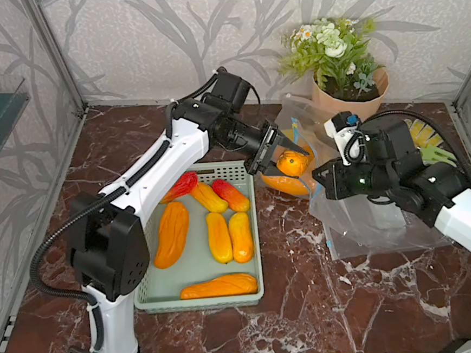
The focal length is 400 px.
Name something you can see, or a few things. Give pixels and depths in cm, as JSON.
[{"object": "orange mango right side", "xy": [239, 227], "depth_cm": 91.4}, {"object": "large orange mango", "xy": [173, 224], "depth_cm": 90.5}, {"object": "potted artificial plant", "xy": [333, 51], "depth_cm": 92.3}]
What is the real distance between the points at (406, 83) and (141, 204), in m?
0.987
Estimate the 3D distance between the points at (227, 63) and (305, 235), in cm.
53.6
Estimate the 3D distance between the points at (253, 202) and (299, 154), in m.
0.235
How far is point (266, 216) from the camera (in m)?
0.986
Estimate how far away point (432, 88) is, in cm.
123.3
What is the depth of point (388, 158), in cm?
59.5
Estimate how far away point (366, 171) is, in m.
0.649
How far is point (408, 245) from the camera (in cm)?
92.9
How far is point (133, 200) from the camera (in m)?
0.511
